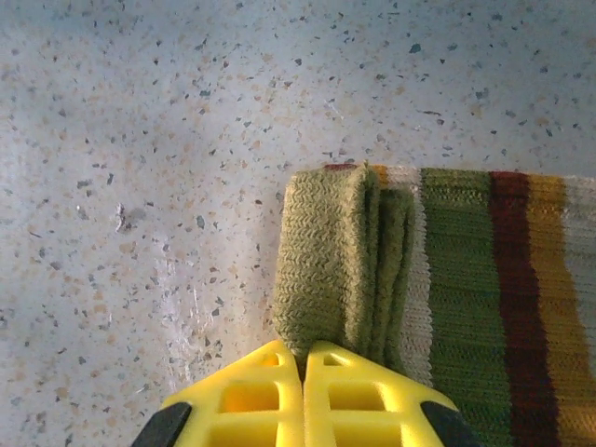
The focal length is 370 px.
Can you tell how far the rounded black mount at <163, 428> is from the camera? 56 mm
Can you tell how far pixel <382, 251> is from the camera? 92 mm
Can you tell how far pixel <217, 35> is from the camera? 135 mm
